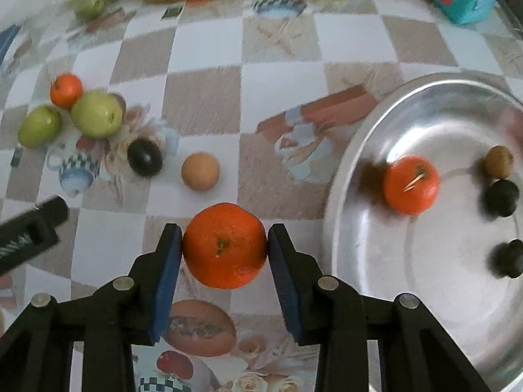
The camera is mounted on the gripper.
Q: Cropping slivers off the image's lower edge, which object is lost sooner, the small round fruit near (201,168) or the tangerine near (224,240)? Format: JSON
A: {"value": "the tangerine"}
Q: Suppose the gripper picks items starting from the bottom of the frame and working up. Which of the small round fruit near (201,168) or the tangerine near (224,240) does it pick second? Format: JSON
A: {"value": "the small round fruit"}
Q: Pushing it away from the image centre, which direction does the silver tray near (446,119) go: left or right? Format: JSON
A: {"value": "right"}
